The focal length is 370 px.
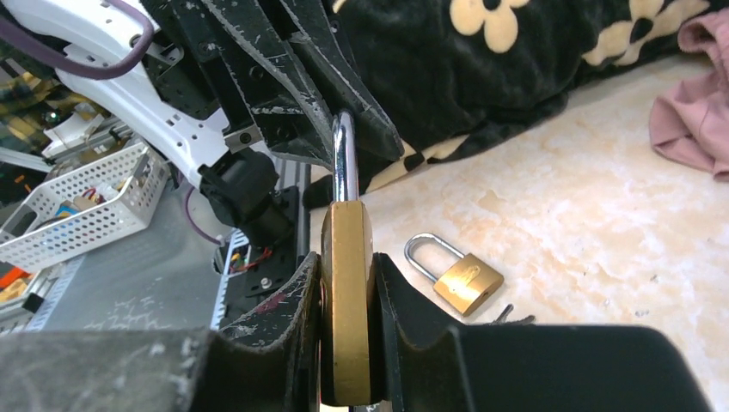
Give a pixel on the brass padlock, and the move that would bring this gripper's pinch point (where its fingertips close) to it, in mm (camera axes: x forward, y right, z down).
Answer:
(346,225), offset (-45, -1, -16)

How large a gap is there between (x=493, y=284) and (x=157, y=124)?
40.0 cm

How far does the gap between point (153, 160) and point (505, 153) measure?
0.67 meters

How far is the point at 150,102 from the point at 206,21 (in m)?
0.31

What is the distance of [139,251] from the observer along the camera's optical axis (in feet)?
2.12

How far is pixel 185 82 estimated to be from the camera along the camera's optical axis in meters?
0.27

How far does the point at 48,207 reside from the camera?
0.80 meters

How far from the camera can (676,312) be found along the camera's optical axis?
0.30 meters

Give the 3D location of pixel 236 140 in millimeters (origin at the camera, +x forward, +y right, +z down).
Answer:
(191, -66, -35)

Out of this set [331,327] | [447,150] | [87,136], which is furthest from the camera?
[87,136]

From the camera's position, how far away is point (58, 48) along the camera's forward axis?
1.236 ft

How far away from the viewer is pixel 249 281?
490 millimetres

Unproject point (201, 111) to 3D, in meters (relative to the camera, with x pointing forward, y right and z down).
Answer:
(0.298, -0.131, -0.079)

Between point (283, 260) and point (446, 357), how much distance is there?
1.547ft

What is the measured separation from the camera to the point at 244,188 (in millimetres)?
439

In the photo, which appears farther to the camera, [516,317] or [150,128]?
[150,128]

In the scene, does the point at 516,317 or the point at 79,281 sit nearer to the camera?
the point at 516,317

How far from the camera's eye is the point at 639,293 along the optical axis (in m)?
0.32
